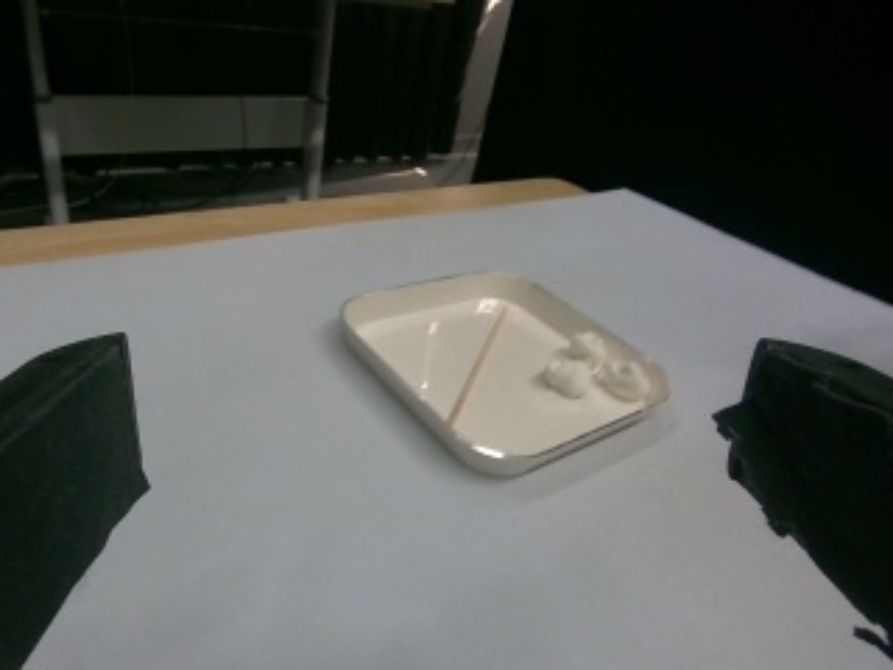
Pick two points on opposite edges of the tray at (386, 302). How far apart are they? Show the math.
Physical size ≈ 15.5 cm
Edges: (379, 290), (598, 439)
Apparent size = √((598 - 379)² + (439 - 290)²) = 265 px
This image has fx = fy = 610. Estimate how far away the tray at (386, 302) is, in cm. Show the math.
Depth = focal length · physical size / apparent size = 610 · 15.5 / 265 = 35.7 cm
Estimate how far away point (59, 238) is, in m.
0.45
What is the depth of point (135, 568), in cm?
21.7
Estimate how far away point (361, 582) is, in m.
0.23
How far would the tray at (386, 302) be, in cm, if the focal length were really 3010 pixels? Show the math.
Depth = focal length · physical size / apparent size = 3010 · 15.5 / 265 = 176.1 cm
